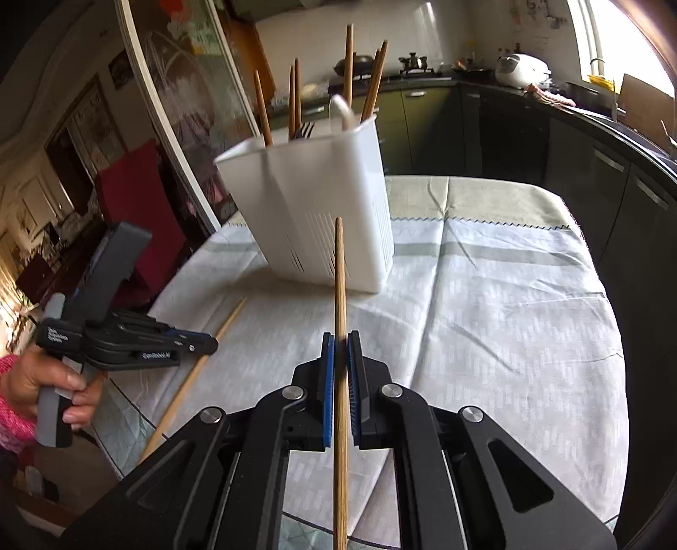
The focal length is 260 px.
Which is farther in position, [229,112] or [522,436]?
[229,112]

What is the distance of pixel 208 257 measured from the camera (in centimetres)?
40.1

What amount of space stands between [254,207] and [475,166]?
5.532 feet

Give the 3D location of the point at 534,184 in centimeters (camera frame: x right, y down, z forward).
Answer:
(84.9, -40.8, 82.5)

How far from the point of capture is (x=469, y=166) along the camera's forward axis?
1519 millimetres

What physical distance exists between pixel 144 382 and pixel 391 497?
30.0 centimetres

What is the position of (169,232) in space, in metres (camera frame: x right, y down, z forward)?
(-0.811, -0.229, 1.073)

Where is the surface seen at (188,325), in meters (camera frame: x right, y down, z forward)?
(-0.190, 0.060, 0.295)

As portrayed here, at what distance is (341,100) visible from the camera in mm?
138

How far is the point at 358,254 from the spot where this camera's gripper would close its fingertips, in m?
0.112

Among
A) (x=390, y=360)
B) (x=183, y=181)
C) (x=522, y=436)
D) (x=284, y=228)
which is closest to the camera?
(x=522, y=436)

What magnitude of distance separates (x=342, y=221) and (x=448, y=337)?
130mm

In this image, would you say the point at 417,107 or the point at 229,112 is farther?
the point at 417,107

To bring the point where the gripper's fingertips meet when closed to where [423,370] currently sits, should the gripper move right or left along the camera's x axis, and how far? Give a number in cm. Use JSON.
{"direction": "right", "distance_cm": 6.8}

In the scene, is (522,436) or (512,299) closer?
(522,436)

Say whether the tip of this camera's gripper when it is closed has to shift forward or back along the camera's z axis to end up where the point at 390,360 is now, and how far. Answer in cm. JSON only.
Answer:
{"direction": "forward", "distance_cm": 7.4}

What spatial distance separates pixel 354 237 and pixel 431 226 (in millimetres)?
149

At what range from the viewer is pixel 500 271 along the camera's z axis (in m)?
0.233

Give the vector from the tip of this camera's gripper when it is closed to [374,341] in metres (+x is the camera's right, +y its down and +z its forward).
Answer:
(0.032, 0.017, 0.092)

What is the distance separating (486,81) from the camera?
40.32 inches

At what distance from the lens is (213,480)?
46 mm

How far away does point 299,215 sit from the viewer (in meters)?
0.213

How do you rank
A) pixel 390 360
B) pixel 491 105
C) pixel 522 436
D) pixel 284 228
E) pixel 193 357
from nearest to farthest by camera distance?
pixel 522 436
pixel 390 360
pixel 284 228
pixel 193 357
pixel 491 105

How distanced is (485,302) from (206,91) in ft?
4.221

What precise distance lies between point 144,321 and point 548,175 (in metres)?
1.216

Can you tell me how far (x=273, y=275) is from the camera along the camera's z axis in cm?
32.0

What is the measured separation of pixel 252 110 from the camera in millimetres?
1270
